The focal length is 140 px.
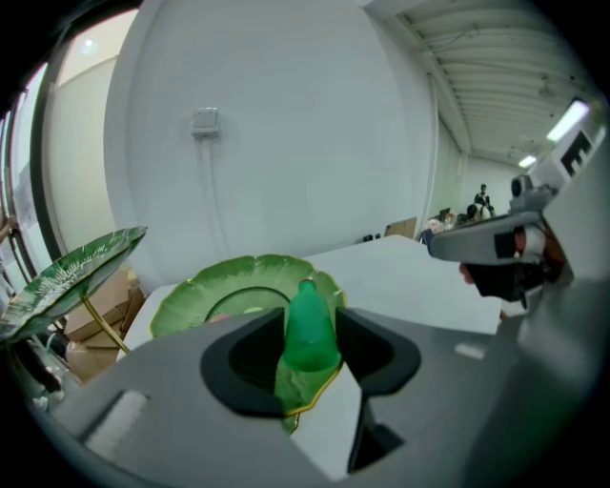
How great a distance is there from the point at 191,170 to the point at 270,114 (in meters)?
0.32

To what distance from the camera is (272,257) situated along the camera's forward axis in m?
0.21

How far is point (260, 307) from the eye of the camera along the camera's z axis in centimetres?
15.3

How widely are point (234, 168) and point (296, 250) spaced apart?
1.371 feet

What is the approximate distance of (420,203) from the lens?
125.7 cm

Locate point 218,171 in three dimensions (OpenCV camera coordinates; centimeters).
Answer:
(-28.4, -21.8, 39.9)

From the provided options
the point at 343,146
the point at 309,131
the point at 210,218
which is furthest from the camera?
the point at 343,146

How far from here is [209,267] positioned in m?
0.18

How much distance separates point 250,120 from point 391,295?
69.7cm

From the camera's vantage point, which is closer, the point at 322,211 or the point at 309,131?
the point at 309,131

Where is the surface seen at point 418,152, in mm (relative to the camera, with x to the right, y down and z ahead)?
(993, -762, 963)

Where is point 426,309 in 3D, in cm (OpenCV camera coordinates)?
(31.3, 18.6, 28.7)

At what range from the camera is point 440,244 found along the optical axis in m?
0.10

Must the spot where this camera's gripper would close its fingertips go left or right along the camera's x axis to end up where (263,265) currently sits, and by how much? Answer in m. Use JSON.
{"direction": "left", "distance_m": 0.071}

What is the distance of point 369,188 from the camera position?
30.12 inches

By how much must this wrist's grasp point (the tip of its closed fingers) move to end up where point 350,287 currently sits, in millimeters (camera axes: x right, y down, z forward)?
(119, 89, 283)

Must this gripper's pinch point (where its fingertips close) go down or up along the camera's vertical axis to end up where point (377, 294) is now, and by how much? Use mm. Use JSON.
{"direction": "down", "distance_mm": 102}

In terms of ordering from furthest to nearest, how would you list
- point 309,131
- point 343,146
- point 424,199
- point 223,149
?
point 424,199 > point 343,146 > point 309,131 > point 223,149

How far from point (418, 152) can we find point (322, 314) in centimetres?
153.7

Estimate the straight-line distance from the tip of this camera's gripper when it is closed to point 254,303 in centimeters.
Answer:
8.8

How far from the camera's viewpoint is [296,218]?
1.974 feet

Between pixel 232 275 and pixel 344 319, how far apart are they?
0.549 feet

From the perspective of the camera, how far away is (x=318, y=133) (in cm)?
51.4

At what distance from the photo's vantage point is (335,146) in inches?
22.49

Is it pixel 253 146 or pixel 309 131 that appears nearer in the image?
pixel 253 146

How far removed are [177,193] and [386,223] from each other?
1180mm
